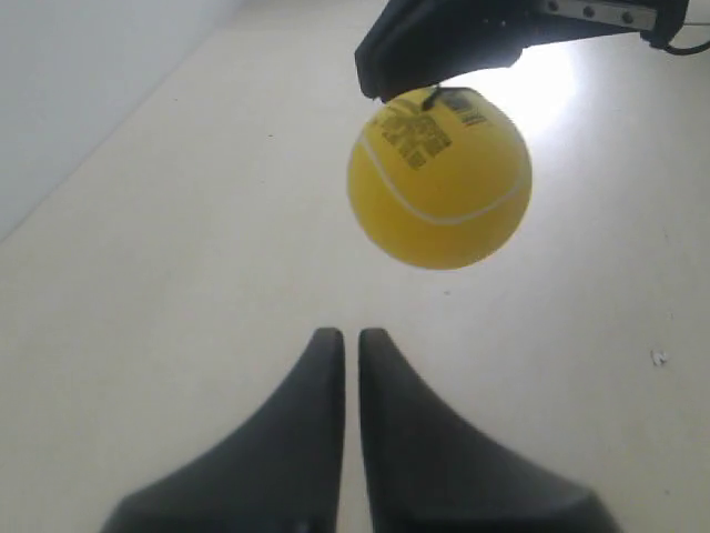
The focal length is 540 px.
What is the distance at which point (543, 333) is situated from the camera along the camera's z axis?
1.070 feet

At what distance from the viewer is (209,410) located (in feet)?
1.005

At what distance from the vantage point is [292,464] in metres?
0.064

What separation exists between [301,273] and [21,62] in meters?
0.293

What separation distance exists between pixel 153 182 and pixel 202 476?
0.463 meters

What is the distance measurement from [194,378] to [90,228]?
19.3 centimetres

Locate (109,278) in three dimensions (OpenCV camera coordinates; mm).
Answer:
(-176, 26, 397)

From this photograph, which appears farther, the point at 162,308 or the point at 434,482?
the point at 162,308

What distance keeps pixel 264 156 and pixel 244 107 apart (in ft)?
0.348

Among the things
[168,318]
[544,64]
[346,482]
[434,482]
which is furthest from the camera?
[544,64]

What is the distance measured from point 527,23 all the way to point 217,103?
438 millimetres

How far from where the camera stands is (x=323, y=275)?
37.9 cm

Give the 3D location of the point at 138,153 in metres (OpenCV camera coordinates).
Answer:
(-0.207, -0.085, 0.530)

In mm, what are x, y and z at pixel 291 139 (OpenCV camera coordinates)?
(-59, -99, 526)

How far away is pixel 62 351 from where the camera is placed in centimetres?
34.8

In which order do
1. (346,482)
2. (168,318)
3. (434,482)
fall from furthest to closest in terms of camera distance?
1. (168,318)
2. (346,482)
3. (434,482)

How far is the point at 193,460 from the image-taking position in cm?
28.4

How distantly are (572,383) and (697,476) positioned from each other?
67 millimetres

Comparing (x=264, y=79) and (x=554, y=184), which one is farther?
(x=264, y=79)

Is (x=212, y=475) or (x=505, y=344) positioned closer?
(x=212, y=475)

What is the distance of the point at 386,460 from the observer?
6.6cm

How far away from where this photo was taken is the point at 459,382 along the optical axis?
30.5 centimetres

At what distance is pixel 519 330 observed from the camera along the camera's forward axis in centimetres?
33.0
